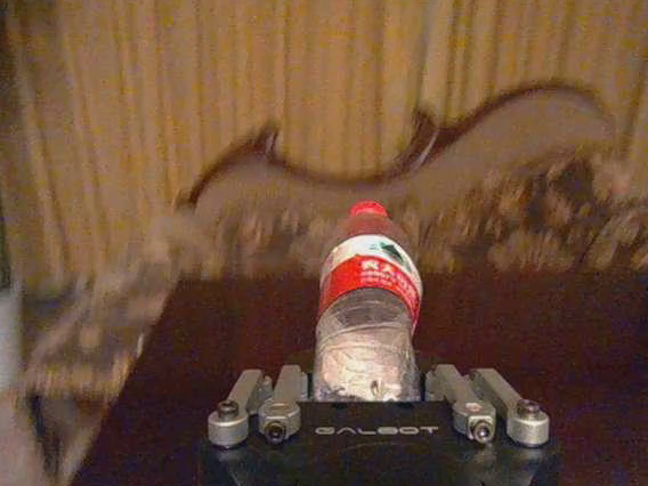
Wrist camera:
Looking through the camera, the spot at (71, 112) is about 2.0 m away.
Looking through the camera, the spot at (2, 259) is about 1.5 m away.
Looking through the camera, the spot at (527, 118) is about 1.7 m away.
